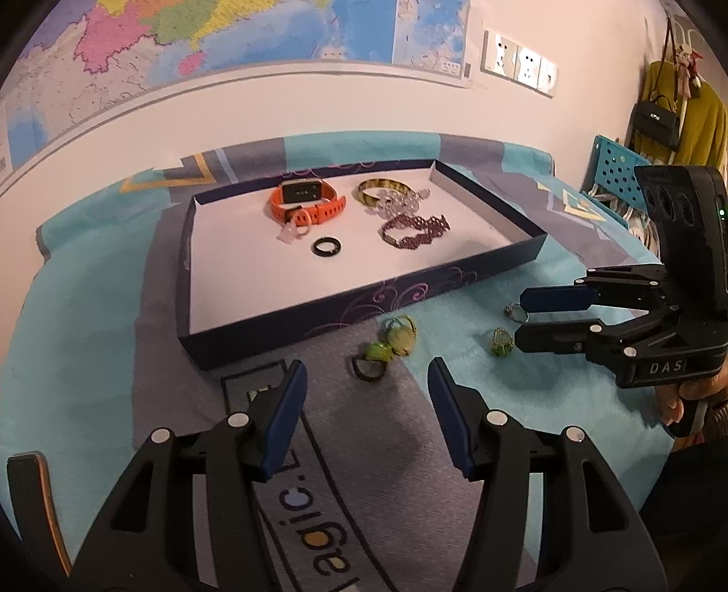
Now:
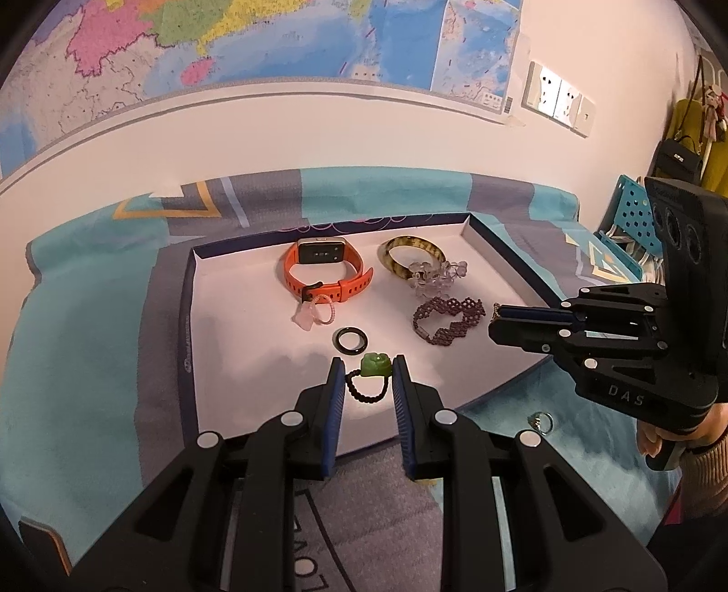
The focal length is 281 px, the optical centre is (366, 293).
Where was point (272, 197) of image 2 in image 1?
[260, 161]
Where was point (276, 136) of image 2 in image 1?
[261, 111]
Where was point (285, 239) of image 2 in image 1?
[270, 184]
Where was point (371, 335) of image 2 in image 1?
[344, 243]
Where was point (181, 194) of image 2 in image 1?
[181, 165]
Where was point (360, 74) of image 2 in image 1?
[328, 54]
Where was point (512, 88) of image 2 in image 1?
[469, 55]
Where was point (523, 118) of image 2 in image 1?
[484, 81]
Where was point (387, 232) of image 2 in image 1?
[360, 176]
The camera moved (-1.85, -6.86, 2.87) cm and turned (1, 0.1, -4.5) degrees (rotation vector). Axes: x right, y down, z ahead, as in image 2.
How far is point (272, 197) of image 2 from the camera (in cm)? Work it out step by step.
Match in image 1: (260, 161)
Lens distortion: too large to triangulate
Estimated depth: about 29.6 cm
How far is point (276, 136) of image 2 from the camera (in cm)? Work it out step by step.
Match in image 1: (261, 111)
Lens distortion: too large to triangulate
Estimated depth: about 26.8 cm
